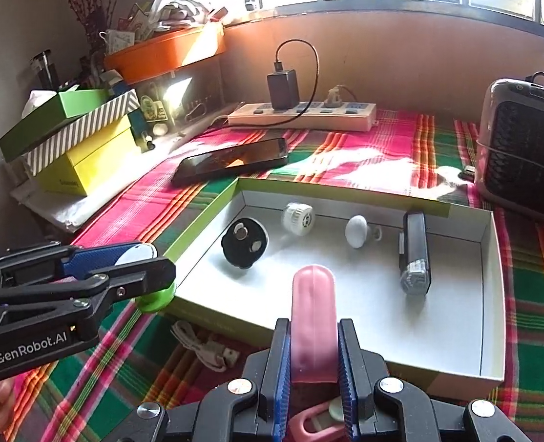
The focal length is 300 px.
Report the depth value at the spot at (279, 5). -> About 535 mm.
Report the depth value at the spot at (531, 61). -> About 316 mm.
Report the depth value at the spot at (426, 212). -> About 225 mm.
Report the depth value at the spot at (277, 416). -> About 68 mm.
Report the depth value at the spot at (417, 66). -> About 458 mm.
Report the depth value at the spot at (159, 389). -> About 177 mm.
